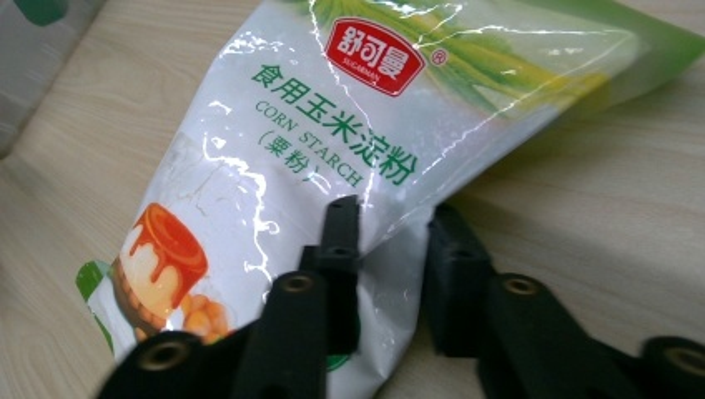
Say how far the spot at (401, 338) is from the white bag located at (350, 150). (in centimeters) Format: JSON
=> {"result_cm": 5.5}
What's the z-distance of the spot at (280, 182) from the camera, in centimeters? Format: JSON
=> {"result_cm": 11.2}
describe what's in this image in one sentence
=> A white and green bag of Sugarman corn starch lies on a light wood-grain surface, with black gripper jaws reaching toward it from the bottom of the frame.
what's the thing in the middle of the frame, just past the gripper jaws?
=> a bag of corn starch
I want to know how far the spot at (386, 368) is from the camera. (in centimeters) Format: JSON
=> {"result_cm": 9.1}
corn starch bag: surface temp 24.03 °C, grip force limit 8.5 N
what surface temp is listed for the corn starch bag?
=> 24.03 °C
What's the camera's distance to the white bag located at (350, 150), in centimeters? Format: JSON
=> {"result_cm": 10.9}
